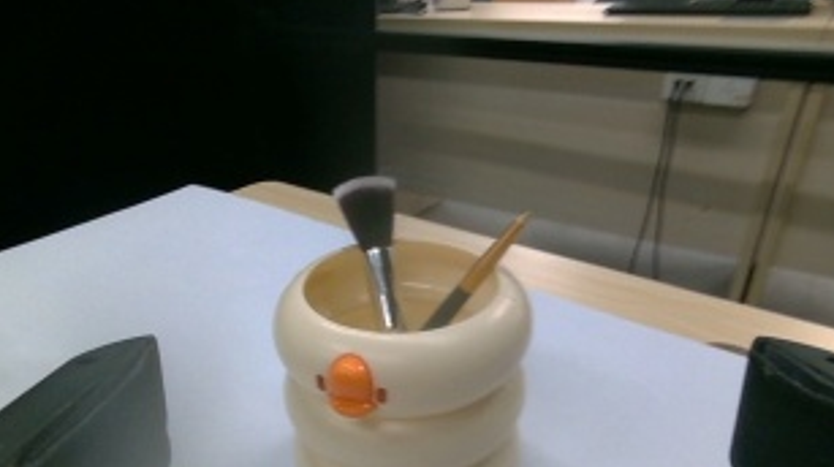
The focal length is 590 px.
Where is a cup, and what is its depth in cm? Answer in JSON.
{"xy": [403, 400], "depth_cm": 20.1}
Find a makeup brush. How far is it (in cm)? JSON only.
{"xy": [362, 194], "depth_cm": 25.1}
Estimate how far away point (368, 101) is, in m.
1.387
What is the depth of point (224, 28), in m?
1.004
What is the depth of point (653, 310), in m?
0.431
